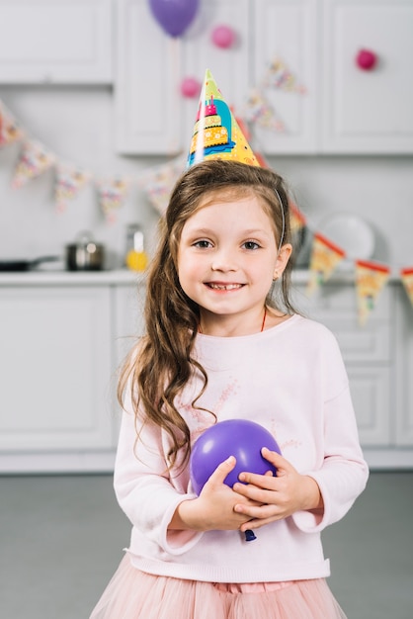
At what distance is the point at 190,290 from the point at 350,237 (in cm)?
321

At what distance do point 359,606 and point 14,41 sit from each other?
2.86 m

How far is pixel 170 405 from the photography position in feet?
3.87

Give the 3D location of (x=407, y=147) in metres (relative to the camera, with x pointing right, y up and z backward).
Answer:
(0.95, 0.76, -3.96)

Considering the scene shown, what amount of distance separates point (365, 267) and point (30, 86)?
193 centimetres

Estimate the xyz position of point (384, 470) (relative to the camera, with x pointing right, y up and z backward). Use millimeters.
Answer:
(813, -732, -3822)

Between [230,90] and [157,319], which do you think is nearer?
[157,319]

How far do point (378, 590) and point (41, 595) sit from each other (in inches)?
38.4

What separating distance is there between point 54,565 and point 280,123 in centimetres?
225

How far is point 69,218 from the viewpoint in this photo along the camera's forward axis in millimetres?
4258

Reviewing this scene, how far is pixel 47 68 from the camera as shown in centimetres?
387

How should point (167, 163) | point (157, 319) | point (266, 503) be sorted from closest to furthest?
point (266, 503), point (157, 319), point (167, 163)

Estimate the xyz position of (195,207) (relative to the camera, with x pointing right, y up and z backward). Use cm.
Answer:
(-2, 14, -116)

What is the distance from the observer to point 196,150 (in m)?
1.21

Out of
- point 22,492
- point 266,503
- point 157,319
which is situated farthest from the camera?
point 22,492

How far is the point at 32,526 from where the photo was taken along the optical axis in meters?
3.01

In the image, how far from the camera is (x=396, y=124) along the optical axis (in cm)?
394

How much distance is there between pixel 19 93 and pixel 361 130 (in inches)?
67.5

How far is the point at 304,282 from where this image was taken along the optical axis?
3674 millimetres

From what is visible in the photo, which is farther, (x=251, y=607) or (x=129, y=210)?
(x=129, y=210)

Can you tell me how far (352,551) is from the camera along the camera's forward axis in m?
2.75

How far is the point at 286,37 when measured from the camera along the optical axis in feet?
12.7

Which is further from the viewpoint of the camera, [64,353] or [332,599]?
[64,353]
